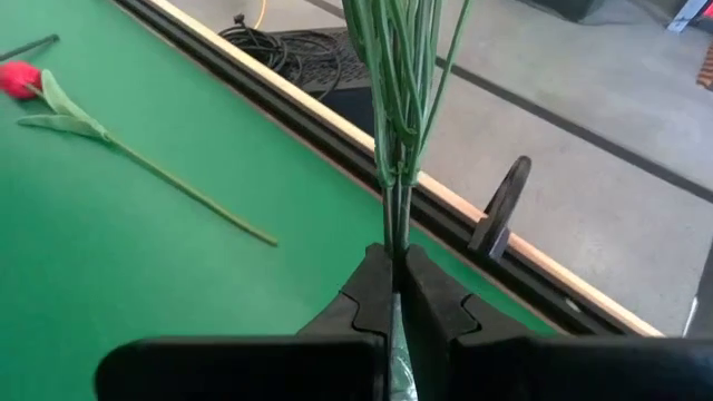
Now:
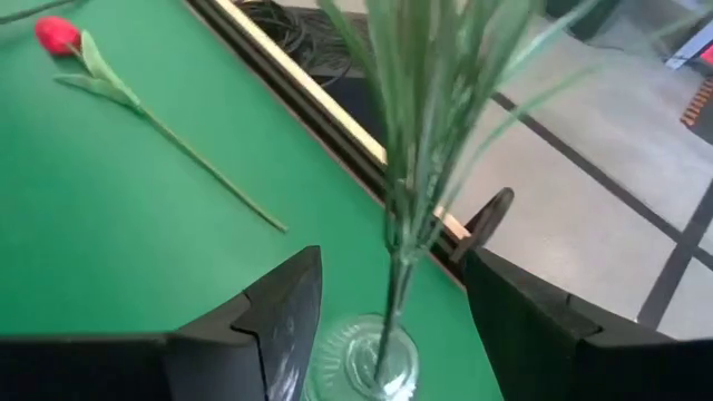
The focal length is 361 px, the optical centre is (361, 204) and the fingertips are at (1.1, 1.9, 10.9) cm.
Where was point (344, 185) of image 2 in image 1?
[338, 185]
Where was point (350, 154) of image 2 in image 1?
[344, 153]
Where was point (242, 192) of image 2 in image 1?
[224, 209]
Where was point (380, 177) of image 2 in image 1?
[376, 169]
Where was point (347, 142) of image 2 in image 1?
[338, 141]
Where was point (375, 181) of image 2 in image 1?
[370, 174]
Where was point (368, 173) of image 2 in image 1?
[362, 167]
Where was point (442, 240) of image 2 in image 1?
[457, 226]
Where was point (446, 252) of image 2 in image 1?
[463, 240]
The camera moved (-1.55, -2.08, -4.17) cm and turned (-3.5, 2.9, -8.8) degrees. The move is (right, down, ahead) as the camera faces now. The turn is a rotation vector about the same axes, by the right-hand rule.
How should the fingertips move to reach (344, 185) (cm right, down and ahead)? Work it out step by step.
In image 1: (338, 185)
Lens distortion: small
Corrected for the turn = (338, 185) rotated by (3.5, -2.9, 8.8) degrees = (324, 158)
Parallax in y = 158 − 185 = -27 px
Pixels from centre = 158 − 204 = -46 px
Depth = (focal length × move down − pixels from centre × move ahead) ÷ parallax = (361 × (-2.08) − (-46) × (-4.17)) ÷ (-27) = (-750.88 − 191.82) ÷ (-27) = -942.7 ÷ (-27) = 34.9 cm
Right of the camera = (x − centre x) × depth ÷ focal length = (344 − 361) × 34.9 ÷ 361 = -1.6 cm
Down from the camera = (y − centre y) × depth ÷ focal length = (185 − 204) × 34.9 ÷ 361 = -1.8 cm
Offset = (right, down, depth) − fingertips = (-1.6, -1.8, 34.9) − (1.1, 1.9, 10.9) = (-2.7, -3.7, 24.0) cm
Is that point where the fingertips would close? no
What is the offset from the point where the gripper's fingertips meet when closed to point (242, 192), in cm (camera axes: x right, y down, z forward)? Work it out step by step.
In image 1: (224, 209)
Lens distortion: small
Corrected for the turn = (224, 209) rotated by (3.5, -2.9, 8.8) degrees = (205, 164)
Parallax in x = 205 − 242 = -37 px
Pixels from centre = 205 − 361 = -156 px
Depth = (focal length × move right − pixels from centre × move ahead) ÷ parallax = (361 × (-1.55) − (-156) × (-4.17)) ÷ (-37) = (-559.55 − 650.52) ÷ (-37) = -1210.07 ÷ (-37) = 32.7 cm
Right of the camera = (x − centre x) × depth ÷ focal length = (242 − 361) × 32.7 ÷ 361 = -10.8 cm
Down from the camera = (y − centre y) × depth ÷ focal length = (192 − 204) × 32.7 ÷ 361 = -1.1 cm
Offset = (right, down, depth) − fingertips = (-10.8, -1.1, 32.7) − (1.1, 1.9, 10.9) = (-11.9, -3.0, 21.8) cm
Is that point where the fingertips would close? no
